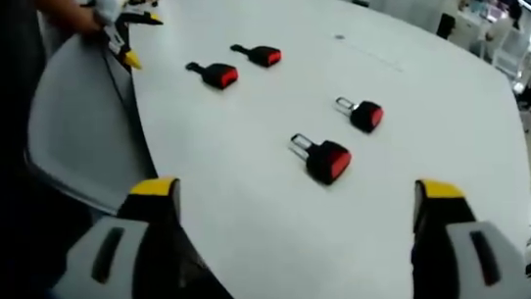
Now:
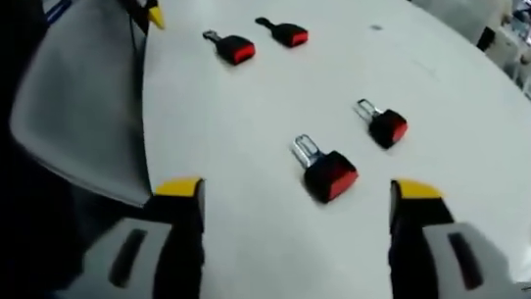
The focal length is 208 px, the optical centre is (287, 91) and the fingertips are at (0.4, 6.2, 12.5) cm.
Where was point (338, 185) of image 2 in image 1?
[337, 167]
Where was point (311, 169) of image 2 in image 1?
[310, 159]
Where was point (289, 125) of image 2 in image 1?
[281, 127]
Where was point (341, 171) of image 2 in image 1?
[336, 155]
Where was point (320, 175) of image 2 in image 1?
[319, 162]
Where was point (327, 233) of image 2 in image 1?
[337, 209]
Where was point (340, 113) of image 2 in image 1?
[322, 110]
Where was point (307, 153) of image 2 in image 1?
[303, 148]
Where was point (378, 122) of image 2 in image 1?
[357, 113]
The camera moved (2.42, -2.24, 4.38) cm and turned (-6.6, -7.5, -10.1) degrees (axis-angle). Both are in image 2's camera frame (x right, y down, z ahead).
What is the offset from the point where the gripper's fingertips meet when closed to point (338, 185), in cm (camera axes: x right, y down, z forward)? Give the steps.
Match in image 1: (337, 167)
Lens distortion: too large to triangulate
Depth ≈ 19.6 cm
Right of the camera ≈ 5.3 cm
Down from the camera ≈ 9.9 cm
Offset = (right, down, depth) − fingertips = (5.3, 9.9, 19.6) − (0.4, 6.2, 12.5) = (4.9, 3.7, 7.1) cm
Would closing now pinch that exact spot? no
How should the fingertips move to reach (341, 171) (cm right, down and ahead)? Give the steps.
Match in image 1: (336, 155)
Lens distortion: too large to triangulate
Depth ≈ 20.3 cm
Right of the camera ≈ 5.7 cm
Down from the camera ≈ 8.4 cm
Offset = (right, down, depth) − fingertips = (5.7, 8.4, 20.3) − (0.4, 6.2, 12.5) = (5.3, 2.2, 7.8) cm
Would closing now pinch that exact spot? no
